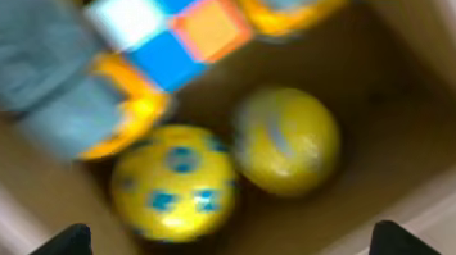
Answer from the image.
Is the ball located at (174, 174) broader than 0.098 m? True or false?
false
Which direction, right or left, gets the ball over to the box located at (393, 63)?
right
If someone slid the ball over to the box located at (393, 63), would it travel up or down in the frame?
up
